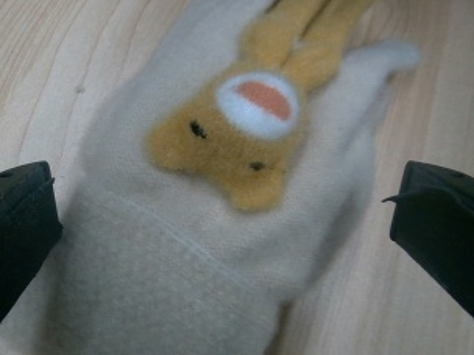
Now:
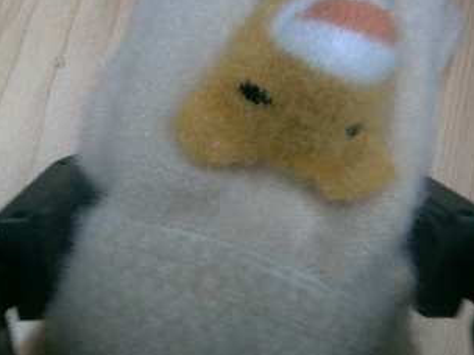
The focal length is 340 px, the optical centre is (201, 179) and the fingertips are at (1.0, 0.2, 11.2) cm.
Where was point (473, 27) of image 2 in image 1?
[411, 90]
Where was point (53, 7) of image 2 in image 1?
[76, 44]
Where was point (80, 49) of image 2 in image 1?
[97, 78]
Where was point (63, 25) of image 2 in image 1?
[83, 59]
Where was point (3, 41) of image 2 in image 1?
[35, 68]
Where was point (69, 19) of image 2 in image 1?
[88, 54]
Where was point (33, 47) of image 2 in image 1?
[59, 75]
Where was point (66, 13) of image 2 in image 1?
[86, 49]
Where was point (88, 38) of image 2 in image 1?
[103, 70]
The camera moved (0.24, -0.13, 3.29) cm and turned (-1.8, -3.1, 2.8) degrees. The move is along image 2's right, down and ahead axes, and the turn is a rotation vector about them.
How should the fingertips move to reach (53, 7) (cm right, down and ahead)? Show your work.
In image 1: (76, 44)
Lens distortion: small
Without the rotation = (76, 44) rotated by (1.8, 3.1, -2.8) degrees = (88, 40)
Disparity in x = 88 - 53 = 35 px
Pixels from centre = 88 - 201 = -113 px
Depth = (focal length * move right - pixels from centre * move ahead) / disparity = (340 * 0.24 - (-113) * 3.29) / 35 = (81.6 - (-371.77)) / 35 = 453.37 / 35 = 13.0 cm
Right of the camera = (x - centre x) * depth / focal length = (53 - 201) * 13.0 / 340 = -5.7 cm
Down from the camera = (y - centre y) * depth / focal length = (7 - 179) * 13.0 / 340 = -6.6 cm
Offset = (right, down, depth) - fingertips = (-5.7, -6.6, 13.0) - (1.0, 0.2, 11.2) = (-6.7, -6.8, 1.8) cm
Would the fingertips close on that exact spot? no
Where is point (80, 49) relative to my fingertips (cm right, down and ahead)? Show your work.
In image 1: (97, 78)
Lens distortion: small
Without the rotation = (97, 78) rotated by (1.8, 3.1, -2.8) degrees = (111, 73)
Disparity in x = 111 - 80 = 31 px
Pixels from centre = 111 - 201 = -90 px
Depth = (focal length * move right - pixels from centre * move ahead) / disparity = (340 * 0.24 - (-90) * 3.29) / 31 = (81.6 - (-296.1)) / 31 = 377.7 / 31 = 12.2 cm
Right of the camera = (x - centre x) * depth / focal length = (80 - 201) * 12.2 / 340 = -4.3 cm
Down from the camera = (y - centre y) * depth / focal length = (49 - 179) * 12.2 / 340 = -4.7 cm
Offset = (right, down, depth) - fingertips = (-4.3, -4.7, 12.2) - (1.0, 0.2, 11.2) = (-5.3, -4.9, 1.0) cm
Would the fingertips close on that exact spot? no
